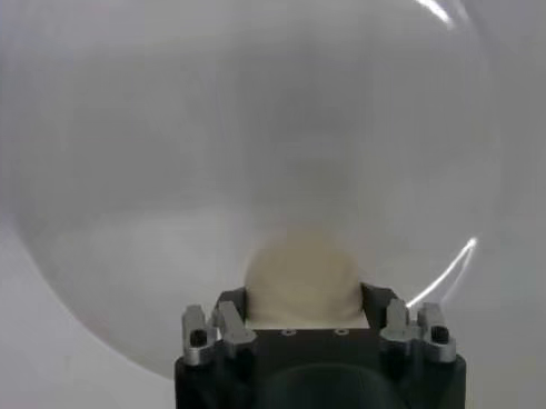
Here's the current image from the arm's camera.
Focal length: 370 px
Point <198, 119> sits 24.2 cm from the camera.
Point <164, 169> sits 24.2 cm from the camera.
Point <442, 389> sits 12.8 cm from the camera.
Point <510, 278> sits 28.4 cm from the camera.
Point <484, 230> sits 27.0 cm from the camera.
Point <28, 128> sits 22.3 cm from the camera.
